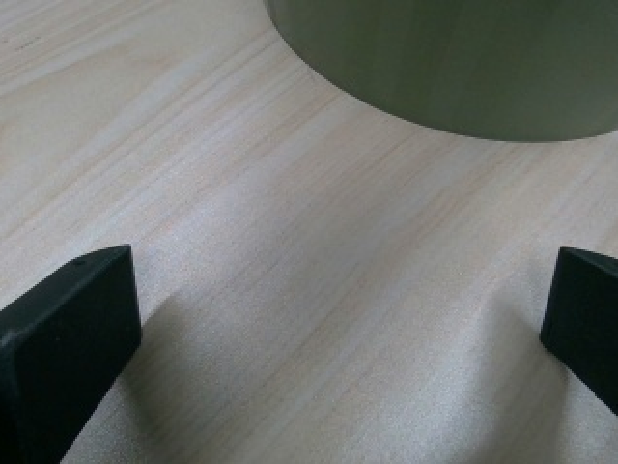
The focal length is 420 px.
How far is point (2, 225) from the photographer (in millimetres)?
108

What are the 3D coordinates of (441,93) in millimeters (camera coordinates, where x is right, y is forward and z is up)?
(36, 113, 37)

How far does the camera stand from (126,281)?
0.253 ft

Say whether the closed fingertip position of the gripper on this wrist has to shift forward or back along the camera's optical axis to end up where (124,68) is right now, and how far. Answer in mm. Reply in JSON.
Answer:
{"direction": "forward", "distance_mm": 22}

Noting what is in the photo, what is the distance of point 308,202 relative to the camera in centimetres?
11.3

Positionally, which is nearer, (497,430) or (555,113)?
(497,430)

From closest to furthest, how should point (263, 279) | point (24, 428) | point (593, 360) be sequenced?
point (24, 428) < point (593, 360) < point (263, 279)

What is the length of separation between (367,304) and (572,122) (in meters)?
0.078

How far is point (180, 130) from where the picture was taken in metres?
0.123

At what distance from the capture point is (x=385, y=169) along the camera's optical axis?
11.8 cm

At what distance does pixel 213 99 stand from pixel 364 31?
0.050 meters

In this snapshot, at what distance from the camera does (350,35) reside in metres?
0.114

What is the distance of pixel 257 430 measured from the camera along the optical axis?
0.088 m

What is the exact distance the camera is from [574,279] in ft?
0.257

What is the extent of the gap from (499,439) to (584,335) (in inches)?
1.15

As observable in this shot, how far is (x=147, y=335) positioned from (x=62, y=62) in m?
0.099

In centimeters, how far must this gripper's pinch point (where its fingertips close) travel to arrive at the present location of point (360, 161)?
2.8

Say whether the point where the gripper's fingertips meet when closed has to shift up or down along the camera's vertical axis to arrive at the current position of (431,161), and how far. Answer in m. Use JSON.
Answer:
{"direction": "up", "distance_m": 0.027}

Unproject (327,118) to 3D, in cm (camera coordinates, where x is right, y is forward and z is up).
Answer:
(0.5, 12.6, 3.4)

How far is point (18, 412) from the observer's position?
51mm

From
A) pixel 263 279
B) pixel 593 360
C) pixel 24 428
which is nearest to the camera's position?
pixel 24 428

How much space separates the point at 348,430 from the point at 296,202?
0.057 m

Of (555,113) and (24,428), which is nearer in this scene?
(24,428)

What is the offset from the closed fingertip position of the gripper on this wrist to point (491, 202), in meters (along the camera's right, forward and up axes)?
(0.041, 0.002, 0.015)

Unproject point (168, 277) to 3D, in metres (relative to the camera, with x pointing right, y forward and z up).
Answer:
(-0.035, 0.103, -0.011)

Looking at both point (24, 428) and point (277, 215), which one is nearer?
point (24, 428)
